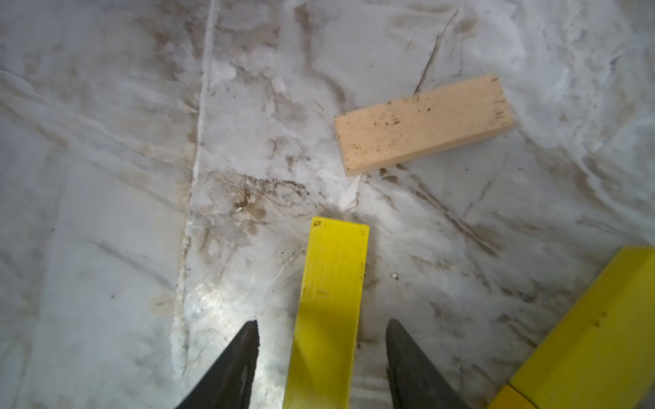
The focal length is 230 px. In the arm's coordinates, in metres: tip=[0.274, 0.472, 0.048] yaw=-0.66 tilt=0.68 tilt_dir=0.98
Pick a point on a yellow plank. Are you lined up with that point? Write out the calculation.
Yellow plank: pixel (332, 300)
Going straight down, the gripper lands at: (325, 325)
Error right in the picture ≈ 0.003 m
Error up in the picture ≈ 0.011 m
Picture right, in the arm's axes = (cos(yaw), sin(yaw)) = (cos(-0.66), sin(-0.66)) = (0.790, -0.613)
Picture up, in the arm's axes = (-sin(yaw), cos(yaw)) = (0.613, 0.790)
Move = error right × picture right + error up × picture up = 0.003 × (0.790, -0.613) + 0.011 × (0.613, 0.790) = (0.009, 0.007) m
New position = tip + move = (0.274, 0.472) + (0.009, 0.007) = (0.283, 0.479) m
Distance to move = √(0.009² + 0.007²) = 0.011 m
Lined up (within 0.02 m)? 0.011 < 0.02, so yes
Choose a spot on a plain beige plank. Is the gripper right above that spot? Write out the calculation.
Plain beige plank: pixel (424, 124)
Going straight down, the gripper lands at: (325, 325)
Error right in the picture ≈ 0.051 m
Error up in the picture ≈ 0.093 m
Picture right, in the arm's axes = (cos(yaw), sin(yaw)) = (cos(-0.66), sin(-0.66)) = (0.790, -0.613)
Picture up, in the arm's axes = (-sin(yaw), cos(yaw)) = (0.613, 0.790)
Move = error right × picture right + error up × picture up = 0.051 × (0.790, -0.613) + 0.093 × (0.613, 0.790) = (0.097, 0.042) m
New position = tip + move = (0.274, 0.472) + (0.097, 0.042) = (0.371, 0.514) m
Distance to move = √(0.097² + 0.042²) = 0.106 m
Lined up (within 0.02 m)? 0.106 ≥ 0.02, so no
